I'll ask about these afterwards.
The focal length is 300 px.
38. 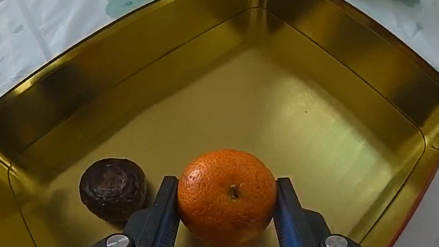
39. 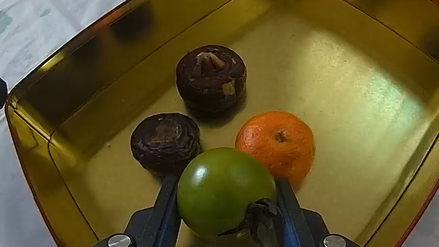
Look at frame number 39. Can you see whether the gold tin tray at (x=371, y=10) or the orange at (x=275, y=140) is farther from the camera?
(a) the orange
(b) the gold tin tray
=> (b)
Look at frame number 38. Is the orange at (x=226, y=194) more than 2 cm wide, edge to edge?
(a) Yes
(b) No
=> (a)
